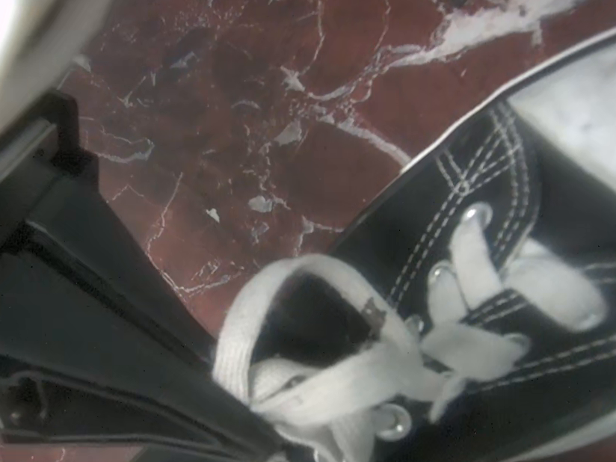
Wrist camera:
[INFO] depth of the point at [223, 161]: 25 cm
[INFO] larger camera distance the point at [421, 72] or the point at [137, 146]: the point at [137, 146]
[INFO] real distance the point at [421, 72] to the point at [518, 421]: 13 cm
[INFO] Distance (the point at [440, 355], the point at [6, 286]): 10 cm
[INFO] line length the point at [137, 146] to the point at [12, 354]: 20 cm
